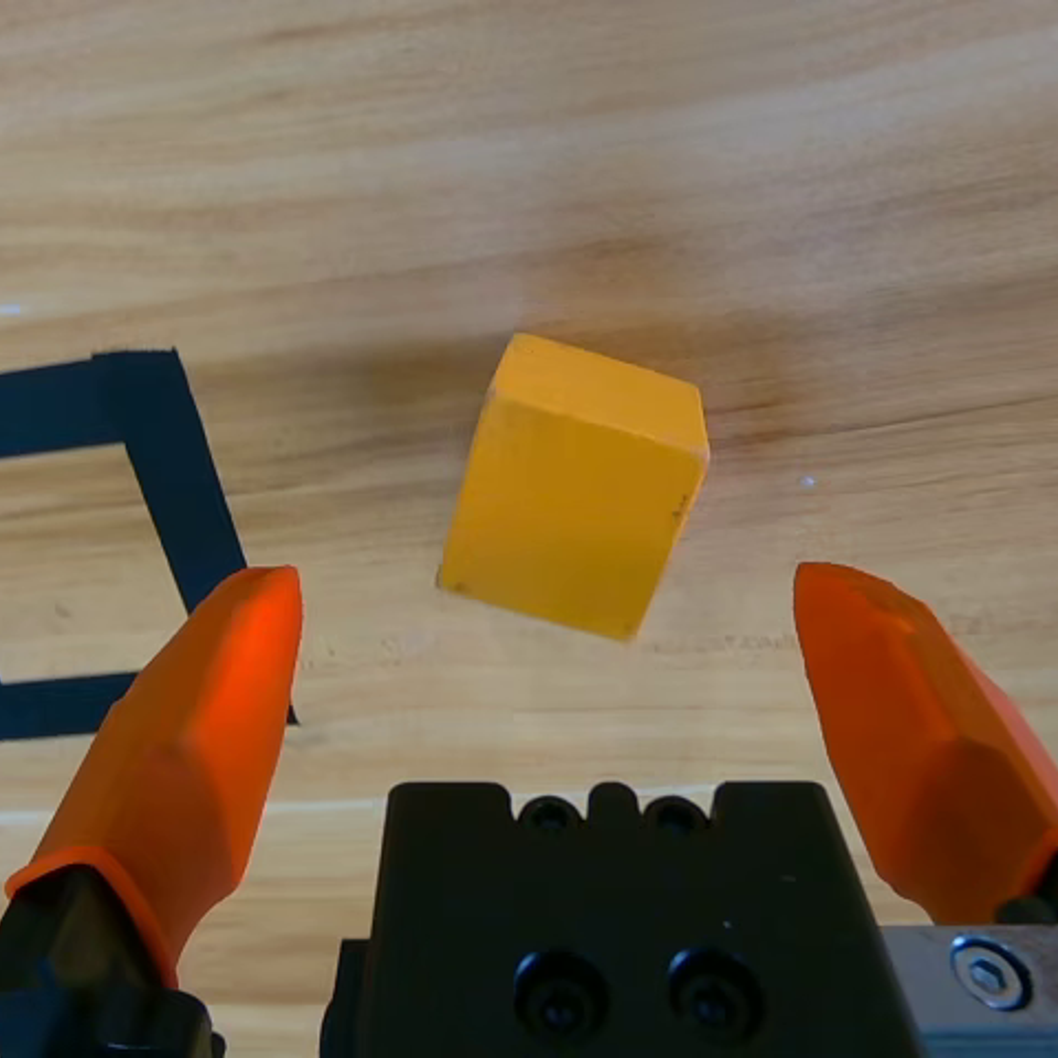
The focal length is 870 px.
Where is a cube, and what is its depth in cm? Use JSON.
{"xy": [576, 483], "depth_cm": 14.6}
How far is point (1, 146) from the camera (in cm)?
16.7
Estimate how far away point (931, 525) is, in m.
0.19
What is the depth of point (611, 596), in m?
0.15
